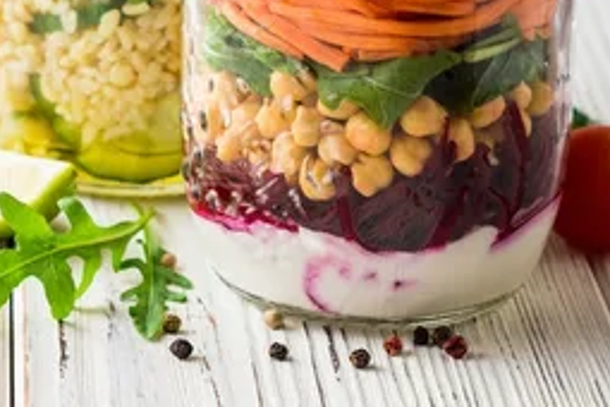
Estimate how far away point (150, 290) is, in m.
0.735
